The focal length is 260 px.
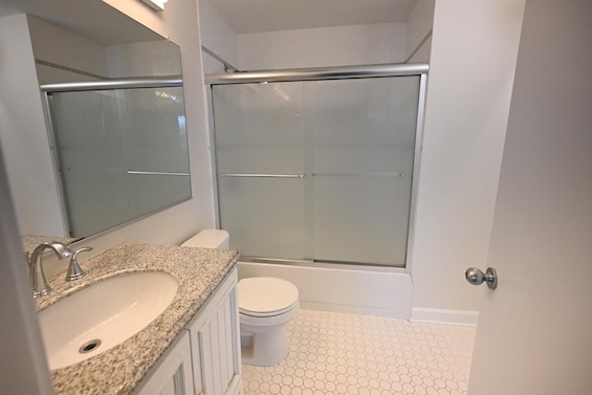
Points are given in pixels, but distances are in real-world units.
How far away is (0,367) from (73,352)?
69cm

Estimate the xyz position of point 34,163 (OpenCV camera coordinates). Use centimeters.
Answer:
(-84, -11, 83)

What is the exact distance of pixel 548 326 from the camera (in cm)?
60

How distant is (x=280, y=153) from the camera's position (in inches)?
82.6

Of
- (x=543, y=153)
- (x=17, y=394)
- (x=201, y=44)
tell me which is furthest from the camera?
(x=201, y=44)

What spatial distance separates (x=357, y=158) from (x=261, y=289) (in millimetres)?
1153

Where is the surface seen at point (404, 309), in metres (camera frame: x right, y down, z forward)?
(0.80, 0.83, 1.99)

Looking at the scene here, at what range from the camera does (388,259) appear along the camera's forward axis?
2.07 metres

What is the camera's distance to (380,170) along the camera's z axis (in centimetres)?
197

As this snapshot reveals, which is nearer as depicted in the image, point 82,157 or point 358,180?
point 82,157

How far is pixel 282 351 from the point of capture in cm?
162

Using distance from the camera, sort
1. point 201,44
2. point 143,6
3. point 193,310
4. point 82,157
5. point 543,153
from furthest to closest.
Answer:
1. point 201,44
2. point 143,6
3. point 82,157
4. point 193,310
5. point 543,153

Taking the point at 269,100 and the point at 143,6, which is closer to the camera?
the point at 143,6

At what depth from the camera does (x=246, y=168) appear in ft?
7.03

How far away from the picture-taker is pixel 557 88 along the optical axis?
582 mm

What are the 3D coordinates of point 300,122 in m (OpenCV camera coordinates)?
(0.03, -0.58, 2.01)

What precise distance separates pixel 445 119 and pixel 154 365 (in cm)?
186

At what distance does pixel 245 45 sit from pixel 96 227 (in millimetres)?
2177

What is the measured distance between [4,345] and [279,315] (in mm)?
1360

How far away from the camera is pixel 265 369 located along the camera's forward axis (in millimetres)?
1579

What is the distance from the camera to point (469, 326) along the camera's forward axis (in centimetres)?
192

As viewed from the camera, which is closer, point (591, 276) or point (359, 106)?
point (591, 276)

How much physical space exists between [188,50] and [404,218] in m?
1.88
